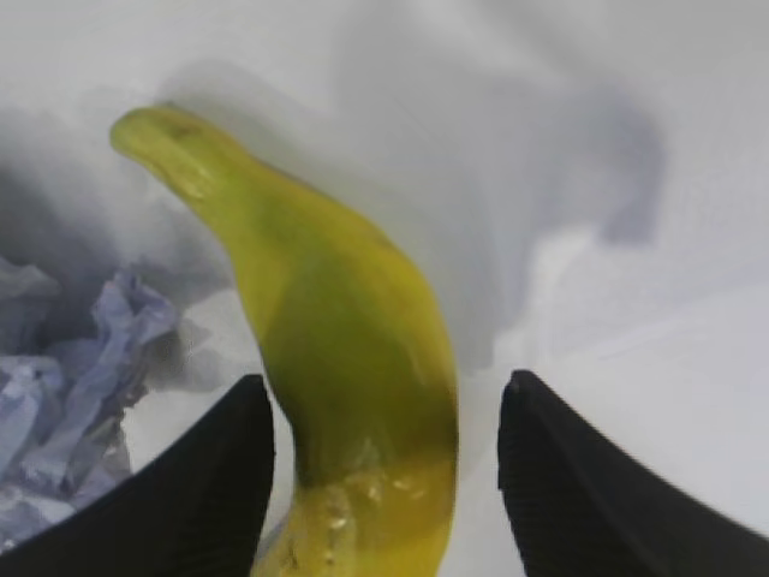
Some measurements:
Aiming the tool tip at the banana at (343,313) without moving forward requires 0.7cm to the left and 2.4cm up.
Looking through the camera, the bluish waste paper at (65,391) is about 10.3cm away.
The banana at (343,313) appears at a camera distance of 10.0cm.
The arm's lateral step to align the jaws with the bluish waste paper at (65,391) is 5.5cm to the left.
